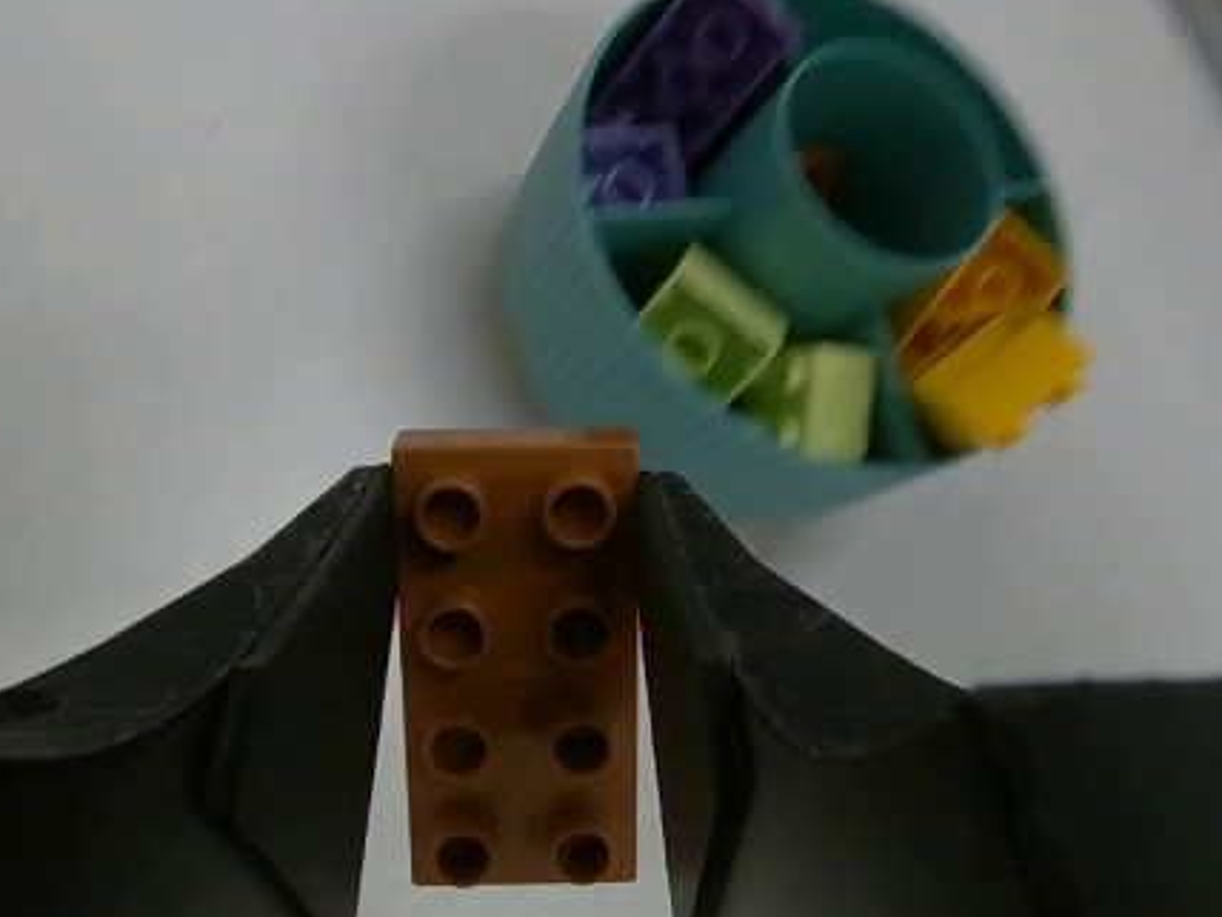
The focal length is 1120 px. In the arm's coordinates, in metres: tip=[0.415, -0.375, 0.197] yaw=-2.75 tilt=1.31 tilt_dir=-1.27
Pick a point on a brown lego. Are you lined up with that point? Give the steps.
Brown lego: at (521, 521)
Spot straight below the gripper: (512, 494)
Error right in the picture ≈ -0.001 m
Error up in the picture ≈ -0.006 m
Picture right, in the arm's axes = (cos(yaw), sin(yaw)) = (cos(-2.75), sin(-2.75)) = (-0.924, -0.382)
Picture up, in the arm's axes = (-sin(yaw), cos(yaw)) = (0.382, -0.924)
Move = error right × picture right + error up × picture up = -0.001 × (-0.924, -0.382) + (-0.006) × (0.382, -0.924) = (-0.001, 0.006) m
New position = tip + move = (0.415, -0.375) + (-0.001, 0.006) = (0.414, -0.369) m
Length of the move = √((-0.001)² + 0.006²) = 0.006 m
Lined up (within 0.02 m)? 0.006 < 0.02, so yes
